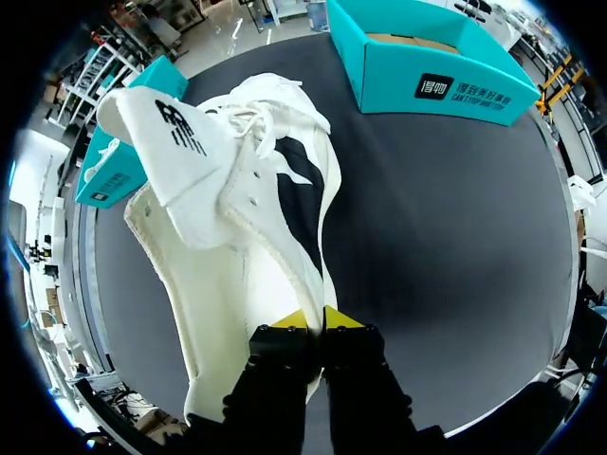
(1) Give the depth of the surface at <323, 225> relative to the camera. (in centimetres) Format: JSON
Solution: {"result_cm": 26}
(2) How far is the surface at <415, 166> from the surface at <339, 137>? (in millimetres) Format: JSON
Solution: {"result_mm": 121}
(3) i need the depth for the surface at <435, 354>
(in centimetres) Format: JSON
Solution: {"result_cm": 22}
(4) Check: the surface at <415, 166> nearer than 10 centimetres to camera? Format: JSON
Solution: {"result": false}
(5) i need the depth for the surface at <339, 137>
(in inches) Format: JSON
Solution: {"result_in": 11}
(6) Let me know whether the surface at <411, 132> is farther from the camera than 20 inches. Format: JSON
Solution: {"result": false}
